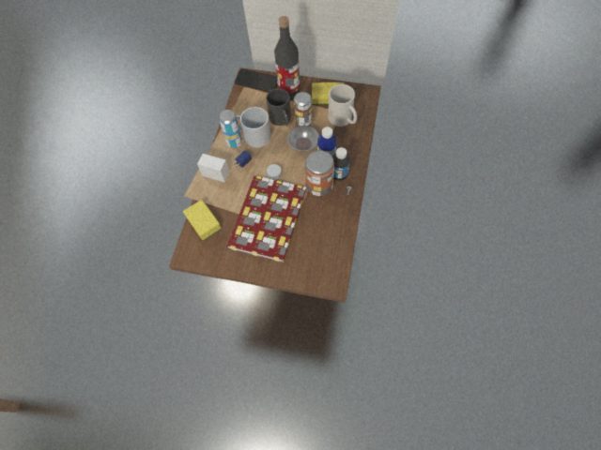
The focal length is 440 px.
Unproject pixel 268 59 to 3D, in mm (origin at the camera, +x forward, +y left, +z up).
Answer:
(1763, 131, 671)

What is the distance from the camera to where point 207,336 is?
1.84 metres

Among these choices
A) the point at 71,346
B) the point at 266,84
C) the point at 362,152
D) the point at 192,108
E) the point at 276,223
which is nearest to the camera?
the point at 276,223

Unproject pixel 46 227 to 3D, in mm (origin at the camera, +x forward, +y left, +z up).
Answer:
(2087, 1218, -11)

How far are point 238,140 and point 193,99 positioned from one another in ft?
3.75

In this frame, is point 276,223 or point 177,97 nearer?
point 276,223

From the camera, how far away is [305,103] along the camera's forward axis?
1.34m

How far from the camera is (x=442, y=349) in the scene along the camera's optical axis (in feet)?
5.84

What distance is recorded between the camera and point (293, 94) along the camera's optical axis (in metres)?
1.49

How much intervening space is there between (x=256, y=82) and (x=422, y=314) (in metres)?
1.15

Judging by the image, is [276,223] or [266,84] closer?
[276,223]

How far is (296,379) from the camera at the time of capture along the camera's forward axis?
174.9 centimetres

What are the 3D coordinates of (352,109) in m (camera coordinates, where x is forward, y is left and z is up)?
(1.374, -0.164, 0.366)

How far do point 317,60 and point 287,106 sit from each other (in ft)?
1.37

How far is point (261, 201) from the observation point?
4.356 feet

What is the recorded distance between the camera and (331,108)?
1.41 meters

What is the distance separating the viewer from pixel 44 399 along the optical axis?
174.7cm

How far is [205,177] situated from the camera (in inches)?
54.80

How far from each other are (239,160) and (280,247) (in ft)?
1.06

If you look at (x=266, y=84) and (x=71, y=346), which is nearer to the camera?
(x=266, y=84)

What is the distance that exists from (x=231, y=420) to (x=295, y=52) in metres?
1.36

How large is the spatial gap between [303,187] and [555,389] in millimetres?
1294

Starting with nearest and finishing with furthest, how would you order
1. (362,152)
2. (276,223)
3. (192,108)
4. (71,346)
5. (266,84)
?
(276,223)
(362,152)
(266,84)
(71,346)
(192,108)
